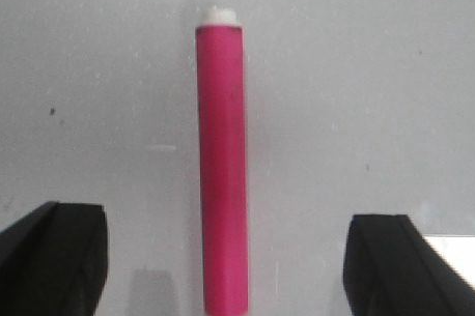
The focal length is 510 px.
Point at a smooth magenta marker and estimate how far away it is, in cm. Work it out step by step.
Position in the image: (221, 32)
Endpoints: (201, 204), (246, 203)
Span in the image = √((246 - 201)² + (204 - 203)²) = 45 px
True span ≈ 1.5 cm
Depth = focal length × true span / span in the image = 510 × 1.5 / 45 = 17.0 cm
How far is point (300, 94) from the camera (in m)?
0.177
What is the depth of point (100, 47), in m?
0.178
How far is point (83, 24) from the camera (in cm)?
17.8
